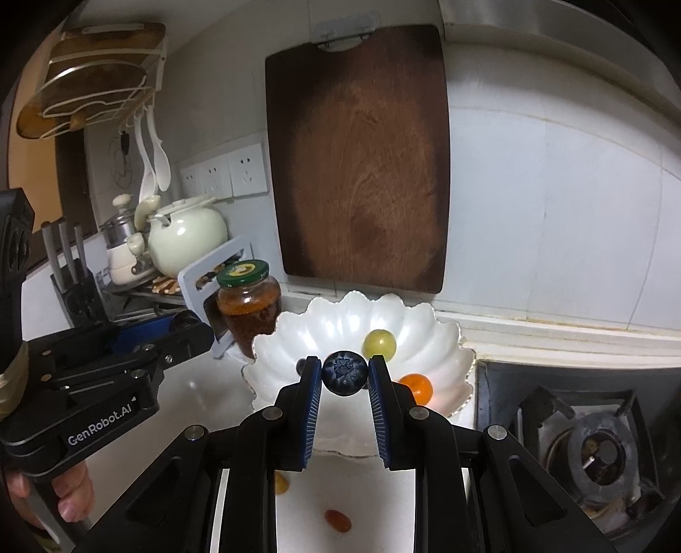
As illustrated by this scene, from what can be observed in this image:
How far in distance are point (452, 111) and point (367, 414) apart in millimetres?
405

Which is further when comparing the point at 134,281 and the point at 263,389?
the point at 134,281

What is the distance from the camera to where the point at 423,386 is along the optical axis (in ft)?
0.927

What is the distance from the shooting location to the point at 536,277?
323mm

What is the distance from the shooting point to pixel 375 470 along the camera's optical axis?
234 millimetres

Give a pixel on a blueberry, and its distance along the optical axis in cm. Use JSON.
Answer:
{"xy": [344, 373], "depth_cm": 11.3}

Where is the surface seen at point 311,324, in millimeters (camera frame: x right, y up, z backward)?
(-51, -51, -408)

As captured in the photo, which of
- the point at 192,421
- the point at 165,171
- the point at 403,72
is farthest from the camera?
the point at 165,171

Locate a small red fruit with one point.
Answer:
(338, 520)

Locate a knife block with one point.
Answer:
(81, 293)

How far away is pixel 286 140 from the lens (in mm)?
339

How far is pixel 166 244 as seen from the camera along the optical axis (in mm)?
357

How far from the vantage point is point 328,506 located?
199 millimetres

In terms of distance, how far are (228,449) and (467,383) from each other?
25.8 centimetres

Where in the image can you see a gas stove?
(596, 451)

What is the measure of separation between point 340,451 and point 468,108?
1.374 ft

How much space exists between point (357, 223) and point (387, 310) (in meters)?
0.148

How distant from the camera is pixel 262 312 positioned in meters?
0.364

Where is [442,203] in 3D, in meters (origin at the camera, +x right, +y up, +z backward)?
(0.124, 0.113, -0.303)

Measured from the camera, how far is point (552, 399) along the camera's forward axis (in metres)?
0.205

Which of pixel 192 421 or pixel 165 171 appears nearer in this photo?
pixel 192 421
